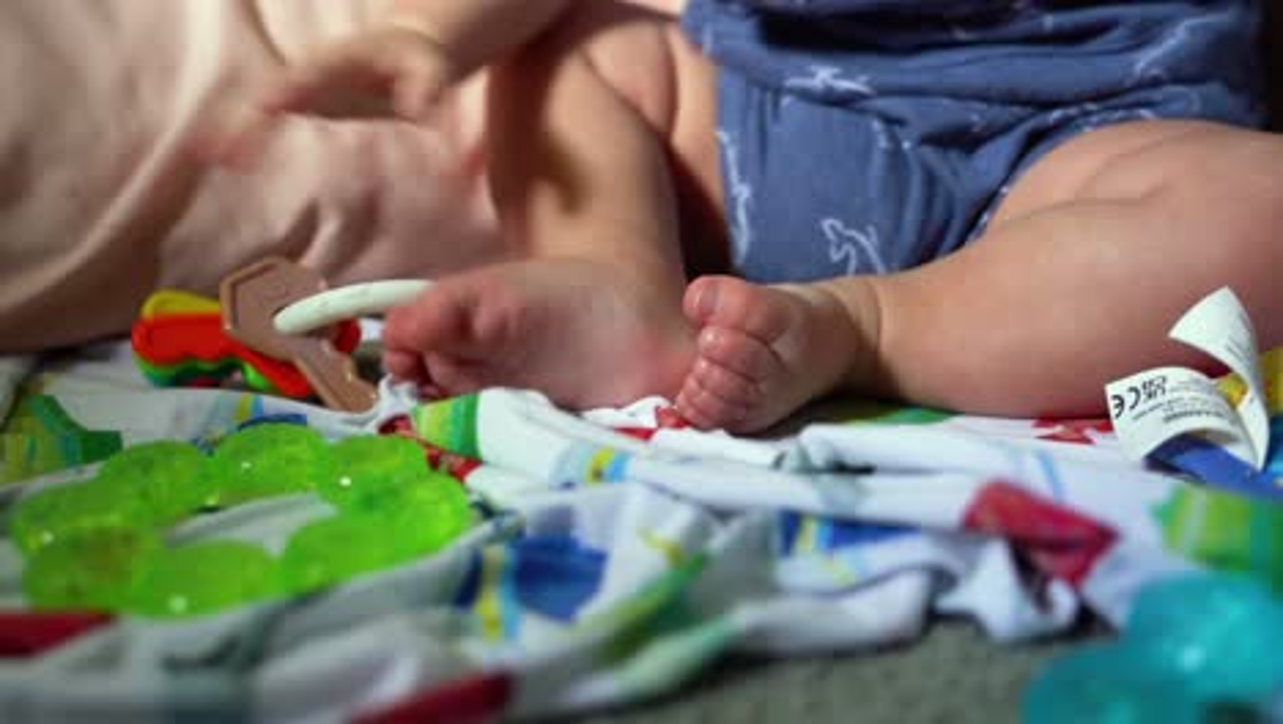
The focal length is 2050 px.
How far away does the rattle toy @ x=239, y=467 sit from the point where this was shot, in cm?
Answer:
49.5 cm
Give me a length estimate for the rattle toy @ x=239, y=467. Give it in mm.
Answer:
100 mm
